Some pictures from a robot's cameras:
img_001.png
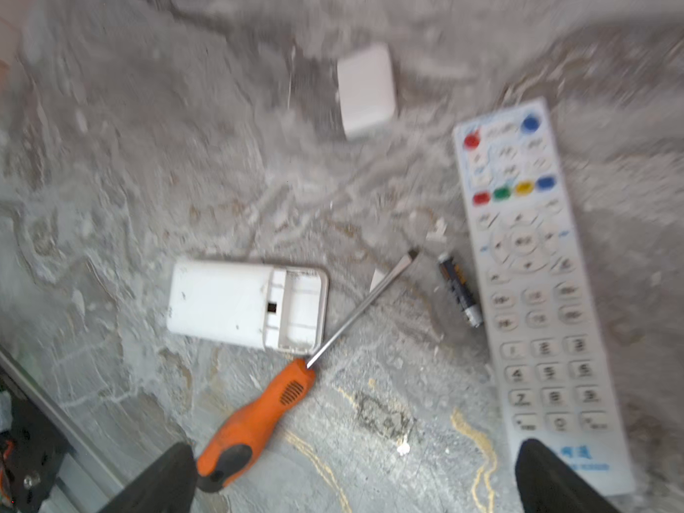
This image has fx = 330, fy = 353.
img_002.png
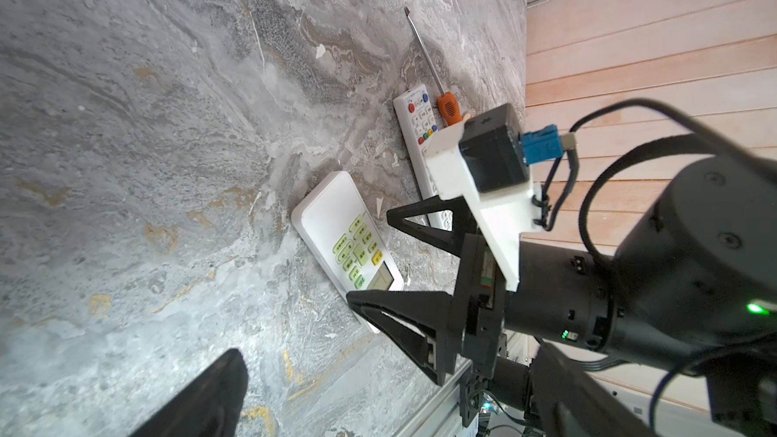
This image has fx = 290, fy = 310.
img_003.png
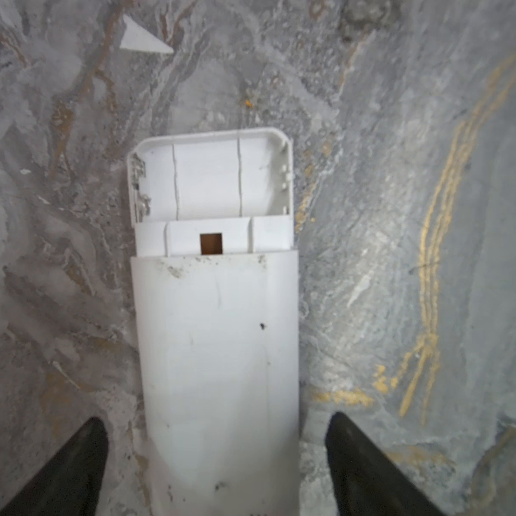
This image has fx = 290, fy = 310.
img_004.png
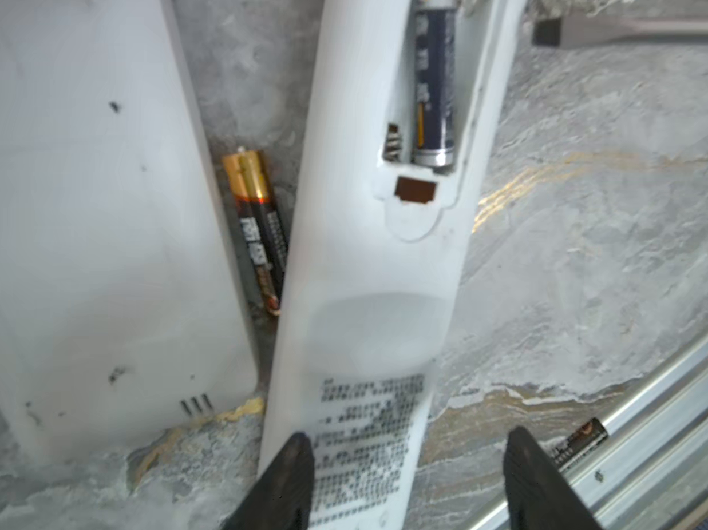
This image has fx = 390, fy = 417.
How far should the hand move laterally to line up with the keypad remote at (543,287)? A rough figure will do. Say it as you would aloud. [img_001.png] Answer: right by ninety-four millimetres
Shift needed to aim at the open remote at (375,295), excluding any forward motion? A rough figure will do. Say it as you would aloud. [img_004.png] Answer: left by seven millimetres, up by thirty-two millimetres
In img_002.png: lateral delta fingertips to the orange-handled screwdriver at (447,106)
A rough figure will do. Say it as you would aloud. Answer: right by seventy-seven millimetres
